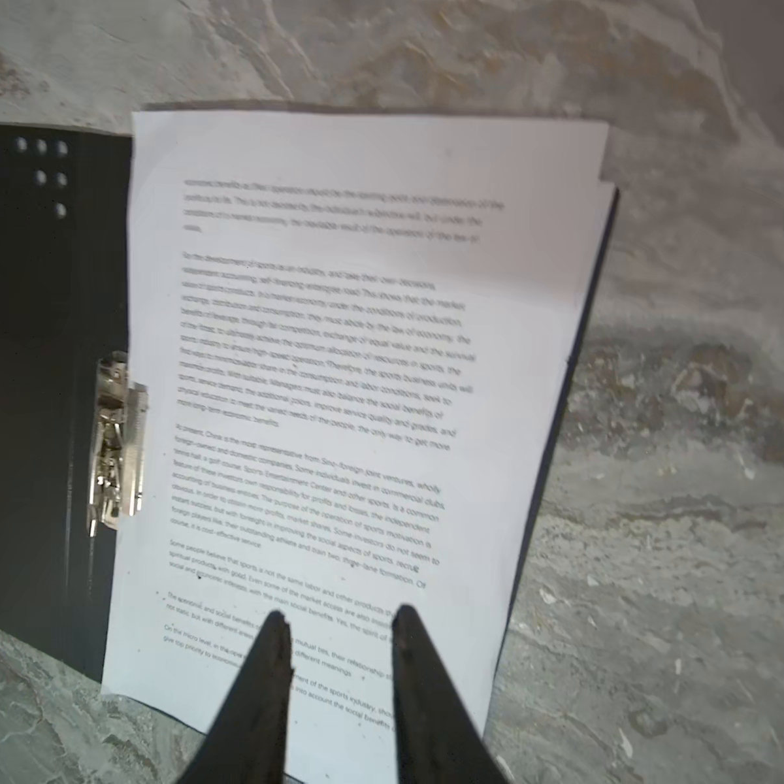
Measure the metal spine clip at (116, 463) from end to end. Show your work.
Physical span ≈ 10.0 cm
Edge pixels: (113, 528), (123, 352)
Span in the image = √((123 − 113)² + (528 − 352)²) = 176 px
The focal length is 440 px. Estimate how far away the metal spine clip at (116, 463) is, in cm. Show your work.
Distance from the camera = focal length × physical span / span in the image = 440 × 10.0 / 176 = 25.0 cm
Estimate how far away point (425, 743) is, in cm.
6.3
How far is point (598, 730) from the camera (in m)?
0.19
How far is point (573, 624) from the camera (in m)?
0.19
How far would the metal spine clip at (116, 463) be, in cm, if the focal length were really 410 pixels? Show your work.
Distance from the camera = focal length × physical span / span in the image = 410 × 10.0 / 176 = 23.3 cm
